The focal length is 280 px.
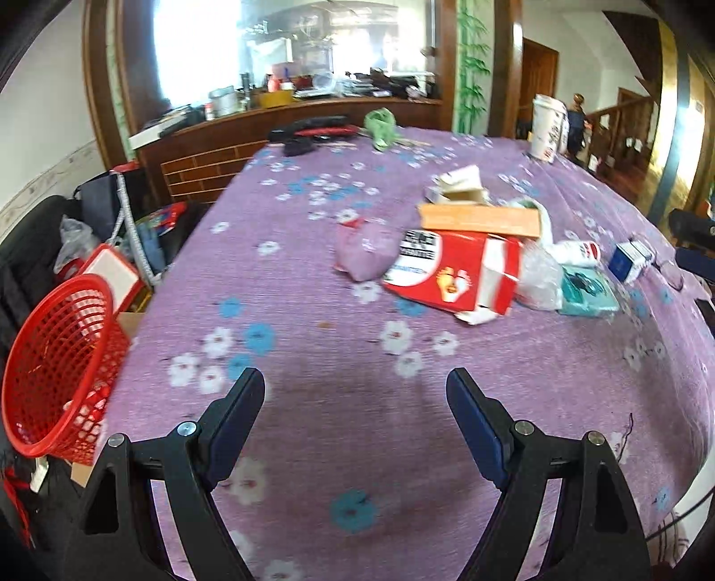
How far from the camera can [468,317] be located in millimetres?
183

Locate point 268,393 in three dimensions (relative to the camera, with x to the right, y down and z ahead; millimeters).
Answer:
(-54, 60, 157)

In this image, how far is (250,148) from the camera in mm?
788

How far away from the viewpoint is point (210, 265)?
246mm

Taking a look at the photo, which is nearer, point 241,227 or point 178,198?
point 241,227

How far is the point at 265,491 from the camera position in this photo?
0.11 metres

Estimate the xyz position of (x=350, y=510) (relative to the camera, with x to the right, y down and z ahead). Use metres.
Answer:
(-0.003, 0.108, 0.108)

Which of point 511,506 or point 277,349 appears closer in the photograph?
point 511,506

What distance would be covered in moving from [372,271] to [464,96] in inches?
41.40

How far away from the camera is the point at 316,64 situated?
72.0 cm

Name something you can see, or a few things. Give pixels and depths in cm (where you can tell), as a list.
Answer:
- orange box [478,219]: 19.5 cm
- purple cloth [313,425]: 14.4 cm
- red carton [456,273]: 18.3 cm
- red basket [54,367]
- teal pack [586,291]: 18.0 cm

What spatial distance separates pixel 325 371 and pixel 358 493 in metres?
0.08

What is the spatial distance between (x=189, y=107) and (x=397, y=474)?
1250mm

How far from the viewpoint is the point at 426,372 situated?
0.545 ft

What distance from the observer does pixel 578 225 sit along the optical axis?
0.30m

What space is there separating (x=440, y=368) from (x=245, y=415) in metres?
0.12

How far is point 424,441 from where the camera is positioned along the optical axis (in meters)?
0.13
